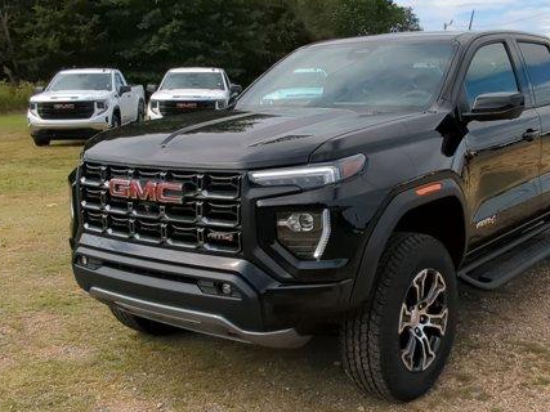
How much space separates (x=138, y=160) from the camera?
338 cm

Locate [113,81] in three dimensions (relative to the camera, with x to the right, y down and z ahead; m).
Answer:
(-3.69, -2.86, 16.60)

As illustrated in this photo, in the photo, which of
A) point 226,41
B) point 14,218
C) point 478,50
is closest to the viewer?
point 478,50

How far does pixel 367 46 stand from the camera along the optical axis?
4646 millimetres

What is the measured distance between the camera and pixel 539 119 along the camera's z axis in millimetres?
4691

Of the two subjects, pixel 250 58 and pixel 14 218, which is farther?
pixel 250 58

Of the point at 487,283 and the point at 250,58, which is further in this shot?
the point at 250,58

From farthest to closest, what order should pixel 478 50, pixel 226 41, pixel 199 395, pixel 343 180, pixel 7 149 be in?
1. pixel 226 41
2. pixel 7 149
3. pixel 478 50
4. pixel 199 395
5. pixel 343 180

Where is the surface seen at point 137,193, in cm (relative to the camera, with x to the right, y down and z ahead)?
(-64, -6, 338)

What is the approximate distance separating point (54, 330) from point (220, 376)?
4.29ft

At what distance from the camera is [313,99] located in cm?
436

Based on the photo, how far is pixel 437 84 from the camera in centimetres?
401

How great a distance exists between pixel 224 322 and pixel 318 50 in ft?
8.36

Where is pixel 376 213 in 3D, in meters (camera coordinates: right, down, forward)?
(0.45, 0.03, 3.16)

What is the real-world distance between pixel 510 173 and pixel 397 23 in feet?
241

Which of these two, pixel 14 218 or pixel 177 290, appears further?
pixel 14 218

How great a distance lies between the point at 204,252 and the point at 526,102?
2650 mm

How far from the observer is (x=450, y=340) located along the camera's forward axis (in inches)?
146

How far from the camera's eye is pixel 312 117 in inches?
149

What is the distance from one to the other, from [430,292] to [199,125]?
4.85 ft

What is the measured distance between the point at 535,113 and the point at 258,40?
3651 centimetres

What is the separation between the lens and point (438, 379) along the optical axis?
12.3 ft

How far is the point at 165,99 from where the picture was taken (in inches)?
643
